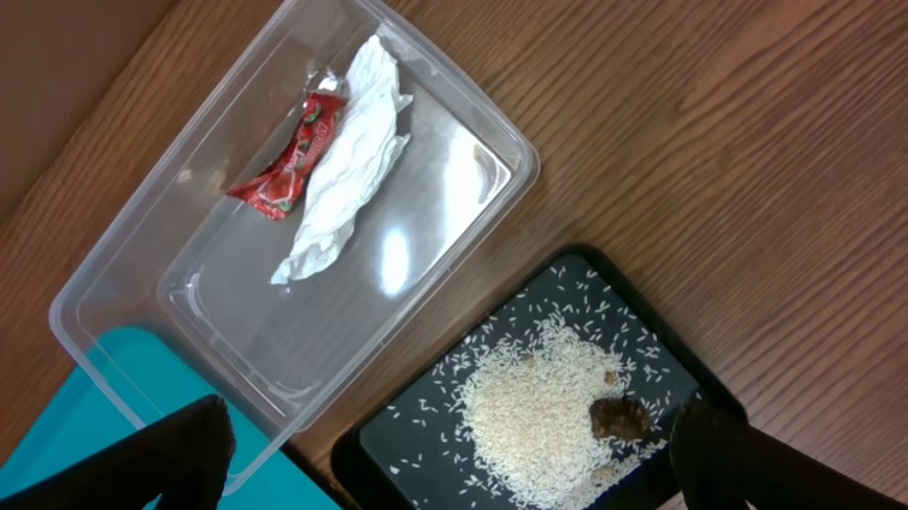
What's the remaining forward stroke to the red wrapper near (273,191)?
288 millimetres.

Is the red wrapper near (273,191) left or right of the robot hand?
Left.

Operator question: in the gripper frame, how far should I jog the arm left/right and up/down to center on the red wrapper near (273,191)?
146 millimetres to the left, 39 millimetres down.

